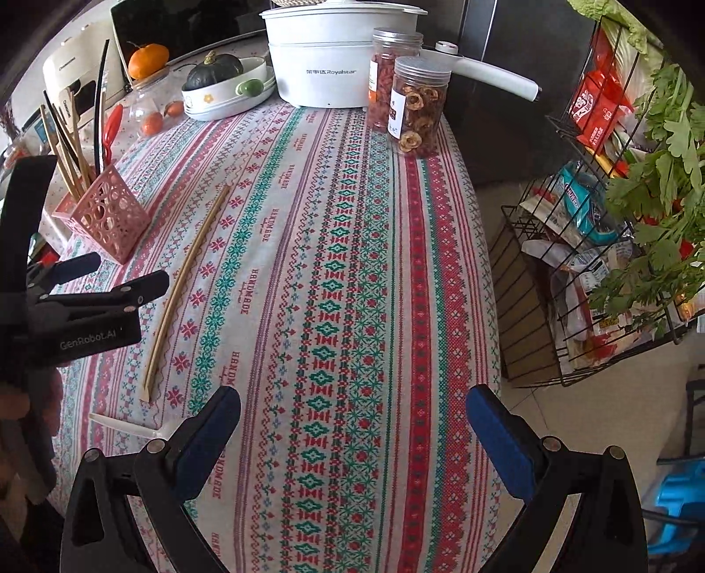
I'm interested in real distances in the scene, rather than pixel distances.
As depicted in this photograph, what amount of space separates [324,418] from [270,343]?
2.62 inches

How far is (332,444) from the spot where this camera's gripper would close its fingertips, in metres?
0.060

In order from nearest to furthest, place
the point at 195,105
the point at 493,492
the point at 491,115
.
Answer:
the point at 493,492 < the point at 195,105 < the point at 491,115

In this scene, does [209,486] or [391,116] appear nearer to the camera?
[209,486]

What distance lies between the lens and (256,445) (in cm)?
15.9

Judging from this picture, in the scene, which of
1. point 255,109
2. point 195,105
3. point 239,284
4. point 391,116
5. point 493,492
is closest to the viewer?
point 493,492

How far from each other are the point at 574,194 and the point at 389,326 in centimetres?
28.0

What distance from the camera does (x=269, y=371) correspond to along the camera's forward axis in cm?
18.3

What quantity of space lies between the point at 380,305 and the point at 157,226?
262mm

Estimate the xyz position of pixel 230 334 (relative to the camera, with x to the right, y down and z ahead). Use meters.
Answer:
(-0.095, 0.019, 0.193)

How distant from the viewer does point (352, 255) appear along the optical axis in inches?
8.75

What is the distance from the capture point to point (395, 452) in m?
0.156

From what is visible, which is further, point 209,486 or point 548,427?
point 548,427

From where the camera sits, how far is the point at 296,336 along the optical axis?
0.633 feet

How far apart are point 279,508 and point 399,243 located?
0.738 feet

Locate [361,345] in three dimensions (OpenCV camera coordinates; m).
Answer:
(0.005, 0.025, 0.191)

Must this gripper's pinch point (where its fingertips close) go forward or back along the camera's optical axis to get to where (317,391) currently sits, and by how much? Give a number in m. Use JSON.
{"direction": "forward", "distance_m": 0.048}

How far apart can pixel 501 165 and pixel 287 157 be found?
61.1 cm

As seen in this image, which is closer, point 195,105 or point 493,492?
point 493,492

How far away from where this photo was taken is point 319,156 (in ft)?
0.905

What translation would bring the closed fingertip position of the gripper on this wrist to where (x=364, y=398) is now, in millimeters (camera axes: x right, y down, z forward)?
(6, 22, 44)

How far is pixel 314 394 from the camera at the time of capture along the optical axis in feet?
0.578

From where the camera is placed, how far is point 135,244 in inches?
9.07

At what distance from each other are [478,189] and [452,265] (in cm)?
60.0

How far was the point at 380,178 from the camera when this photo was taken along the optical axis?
0.861 ft

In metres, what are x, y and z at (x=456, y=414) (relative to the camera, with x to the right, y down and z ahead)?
(0.068, 0.070, 0.164)

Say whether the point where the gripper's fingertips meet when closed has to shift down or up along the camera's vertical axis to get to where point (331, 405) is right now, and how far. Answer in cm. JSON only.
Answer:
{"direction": "down", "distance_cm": 2.7}
